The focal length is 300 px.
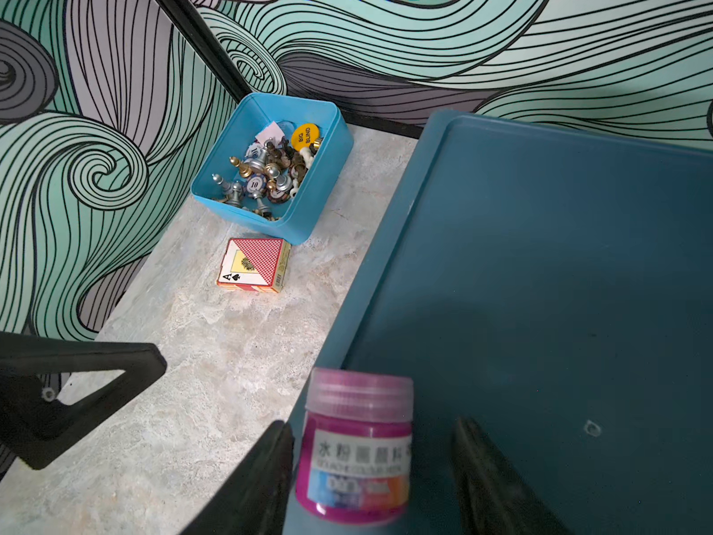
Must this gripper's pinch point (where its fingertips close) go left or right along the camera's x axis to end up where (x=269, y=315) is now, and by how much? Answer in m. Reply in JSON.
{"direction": "left", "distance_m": 0.117}

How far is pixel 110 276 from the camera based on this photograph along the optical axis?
53.9cm

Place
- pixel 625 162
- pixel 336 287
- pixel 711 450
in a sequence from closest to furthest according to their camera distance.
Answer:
pixel 711 450, pixel 625 162, pixel 336 287

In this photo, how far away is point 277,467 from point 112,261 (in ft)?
1.982

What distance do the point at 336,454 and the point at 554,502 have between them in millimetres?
67

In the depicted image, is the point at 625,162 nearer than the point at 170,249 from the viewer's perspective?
Yes

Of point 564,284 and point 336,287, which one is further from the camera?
point 336,287

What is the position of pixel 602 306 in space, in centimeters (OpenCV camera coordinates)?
(8.6, 1.3, 10.2)

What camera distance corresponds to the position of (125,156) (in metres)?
0.500

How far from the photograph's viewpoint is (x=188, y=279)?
468mm

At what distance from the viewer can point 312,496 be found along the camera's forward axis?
0.084 meters

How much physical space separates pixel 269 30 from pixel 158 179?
0.308 meters

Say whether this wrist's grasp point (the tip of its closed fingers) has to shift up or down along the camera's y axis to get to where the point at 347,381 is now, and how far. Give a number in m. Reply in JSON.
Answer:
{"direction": "up", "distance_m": 0.017}

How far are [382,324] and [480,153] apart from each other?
0.284ft

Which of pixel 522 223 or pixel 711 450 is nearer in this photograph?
pixel 711 450

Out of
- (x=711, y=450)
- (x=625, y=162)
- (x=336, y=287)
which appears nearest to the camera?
(x=711, y=450)

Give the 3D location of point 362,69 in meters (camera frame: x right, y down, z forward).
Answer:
(0.010, -0.258, 0.415)

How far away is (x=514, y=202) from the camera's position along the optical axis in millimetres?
125

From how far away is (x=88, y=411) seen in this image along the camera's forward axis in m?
0.151

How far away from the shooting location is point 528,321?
0.108 meters

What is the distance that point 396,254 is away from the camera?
131 millimetres

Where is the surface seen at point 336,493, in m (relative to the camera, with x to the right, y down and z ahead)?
(-0.005, 0.057, 0.082)

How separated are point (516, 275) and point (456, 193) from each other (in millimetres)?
43

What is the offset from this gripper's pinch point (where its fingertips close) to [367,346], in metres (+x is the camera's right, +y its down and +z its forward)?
(0.001, -0.020, 0.026)

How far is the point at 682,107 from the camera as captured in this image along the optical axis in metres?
0.268

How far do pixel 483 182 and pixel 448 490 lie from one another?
11.2 centimetres

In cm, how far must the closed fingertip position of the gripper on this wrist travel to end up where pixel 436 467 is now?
2.7
